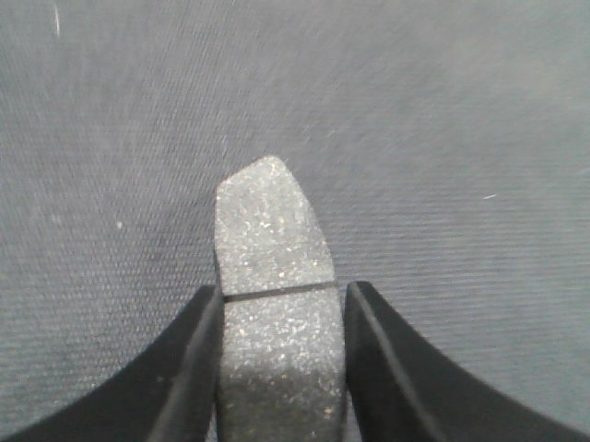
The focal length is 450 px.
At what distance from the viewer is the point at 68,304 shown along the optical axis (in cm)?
16.2

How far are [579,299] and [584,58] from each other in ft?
0.388

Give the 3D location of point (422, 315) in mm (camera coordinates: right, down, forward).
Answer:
(57, 47, 188)

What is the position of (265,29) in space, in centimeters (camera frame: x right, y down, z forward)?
(-0.8, -7.3, 19.5)

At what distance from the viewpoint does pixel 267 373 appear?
0.332 ft

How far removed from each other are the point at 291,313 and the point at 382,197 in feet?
0.322

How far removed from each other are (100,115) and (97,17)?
0.041 metres

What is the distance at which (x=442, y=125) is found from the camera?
0.670 feet

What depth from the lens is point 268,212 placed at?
130mm

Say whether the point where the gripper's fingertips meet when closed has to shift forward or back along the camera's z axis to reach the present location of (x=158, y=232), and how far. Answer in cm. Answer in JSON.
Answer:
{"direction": "forward", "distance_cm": 5.1}

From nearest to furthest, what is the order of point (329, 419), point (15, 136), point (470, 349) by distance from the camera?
1. point (329, 419)
2. point (15, 136)
3. point (470, 349)

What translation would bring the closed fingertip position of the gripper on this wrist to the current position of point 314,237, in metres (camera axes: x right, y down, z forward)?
(0.008, -0.020, 0.002)

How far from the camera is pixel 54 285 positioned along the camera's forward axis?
6.37 inches

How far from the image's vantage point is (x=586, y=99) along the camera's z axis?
222 mm

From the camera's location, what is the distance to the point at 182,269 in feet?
0.562

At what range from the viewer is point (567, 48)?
0.226 m

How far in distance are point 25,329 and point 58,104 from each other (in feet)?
0.269

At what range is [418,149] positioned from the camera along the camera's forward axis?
0.200 meters

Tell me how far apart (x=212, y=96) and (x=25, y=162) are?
7.3cm

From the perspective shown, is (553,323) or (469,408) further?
(553,323)

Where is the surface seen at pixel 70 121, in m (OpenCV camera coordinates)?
(-0.080, -0.030, 0.172)

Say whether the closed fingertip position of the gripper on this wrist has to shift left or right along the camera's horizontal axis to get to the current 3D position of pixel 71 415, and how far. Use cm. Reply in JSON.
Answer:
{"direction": "left", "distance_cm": 2.9}

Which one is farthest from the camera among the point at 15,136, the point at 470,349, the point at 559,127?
the point at 559,127

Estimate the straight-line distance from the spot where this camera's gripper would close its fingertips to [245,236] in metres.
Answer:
0.023

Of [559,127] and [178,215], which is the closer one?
[178,215]

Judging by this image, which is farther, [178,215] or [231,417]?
[178,215]
